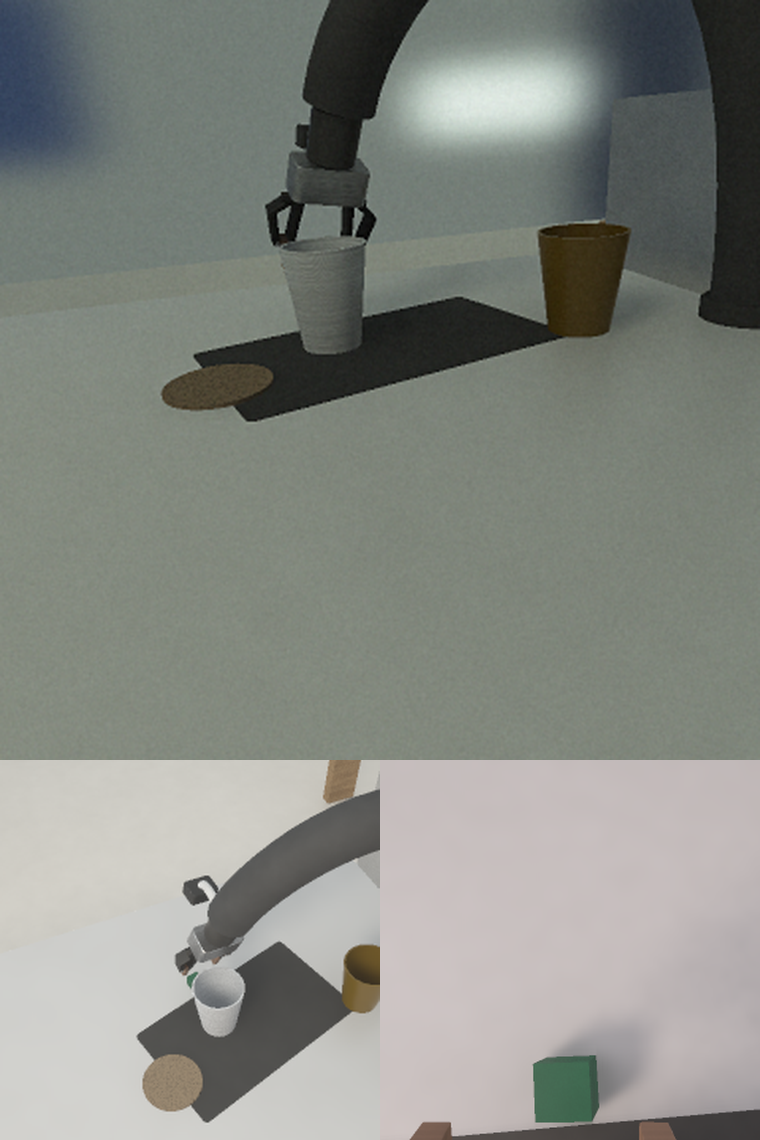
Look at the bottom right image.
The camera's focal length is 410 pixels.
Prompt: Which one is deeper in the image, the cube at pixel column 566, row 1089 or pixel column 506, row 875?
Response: Pixel column 506, row 875.

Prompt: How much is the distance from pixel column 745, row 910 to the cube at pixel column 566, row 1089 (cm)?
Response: 10.9 centimetres.

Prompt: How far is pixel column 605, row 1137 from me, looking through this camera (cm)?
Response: 17.8 centimetres.

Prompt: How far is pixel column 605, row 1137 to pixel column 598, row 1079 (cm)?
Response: 2.4 centimetres.

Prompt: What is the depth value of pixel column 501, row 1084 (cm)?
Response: 19.1 centimetres.

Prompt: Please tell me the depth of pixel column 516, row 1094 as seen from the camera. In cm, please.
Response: 18.9 centimetres.

